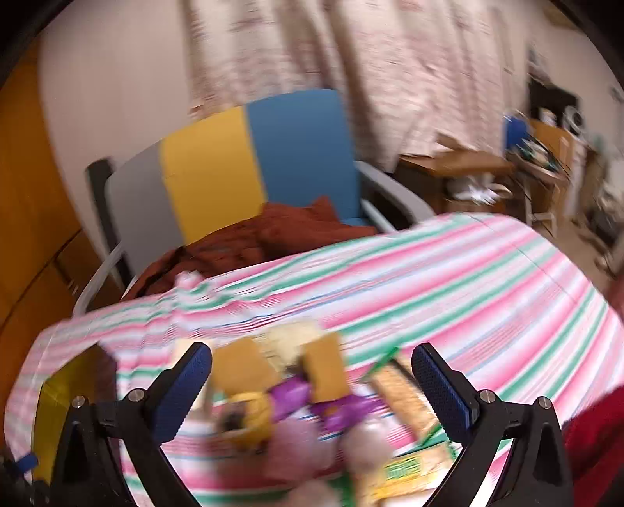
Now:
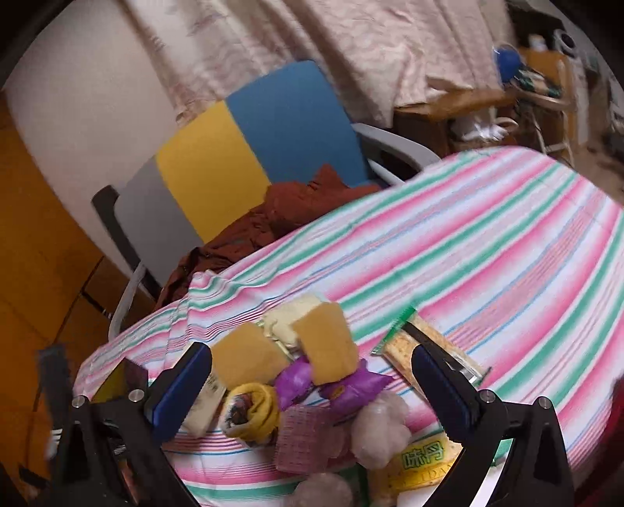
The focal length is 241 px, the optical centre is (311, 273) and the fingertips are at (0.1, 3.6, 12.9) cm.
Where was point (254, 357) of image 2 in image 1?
[255, 369]
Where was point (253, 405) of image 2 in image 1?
[252, 414]
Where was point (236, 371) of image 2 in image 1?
[235, 380]
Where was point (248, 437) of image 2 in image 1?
[240, 443]
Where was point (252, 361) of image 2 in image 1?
[248, 372]
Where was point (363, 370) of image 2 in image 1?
[355, 394]
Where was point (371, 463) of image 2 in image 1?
[362, 472]
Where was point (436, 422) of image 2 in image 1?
[410, 444]
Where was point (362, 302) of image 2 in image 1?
[352, 334]
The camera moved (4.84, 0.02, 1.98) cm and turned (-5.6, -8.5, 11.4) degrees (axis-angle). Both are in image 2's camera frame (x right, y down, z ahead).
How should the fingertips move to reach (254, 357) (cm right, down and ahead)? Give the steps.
In image 1: (255, 369)
Lens distortion: small
Corrected for the turn = (255, 369) rotated by (5.6, 8.5, -11.4) degrees = (309, 347)
Disparity in x = 309 - 254 = 55 px
Pixels from centre = 309 - 311 = -2 px
Depth = (focal length * move right - pixels from centre * move ahead) / disparity = (241 * 4.84 - (-2) * 1.98) / 55 = (1166.44 - (-3.96)) / 55 = 1170.4 / 55 = 21.3 cm
Right of the camera: about -5.3 cm
Down from the camera: about 7.9 cm
Offset = (right, down, depth) - fingertips = (-5.3, 7.9, 21.3) - (0.1, 3.6, 12.9) = (-5.4, 4.3, 8.4) cm
Between the fingers? no
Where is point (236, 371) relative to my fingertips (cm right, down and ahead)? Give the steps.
In image 1: (235, 380)
Lens distortion: large, but it mostly cancels out here
Corrected for the turn = (235, 380) rotated by (5.6, 8.5, -11.4) degrees = (293, 359)
Disparity in x = 293 - 236 = 57 px
Pixels from centre = 293 - 311 = -18 px
Depth = (focal length * move right - pixels from centre * move ahead) / disparity = (241 * 4.84 - (-18) * 1.98) / 57 = (1166.44 - (-35.64)) / 57 = 1202.08 / 57 = 21.1 cm
Right of the camera: about -7.3 cm
Down from the camera: about 9.5 cm
Offset = (right, down, depth) - fingertips = (-7.3, 9.5, 21.1) - (0.1, 3.6, 12.9) = (-7.4, 5.9, 8.2) cm
Between the fingers? no
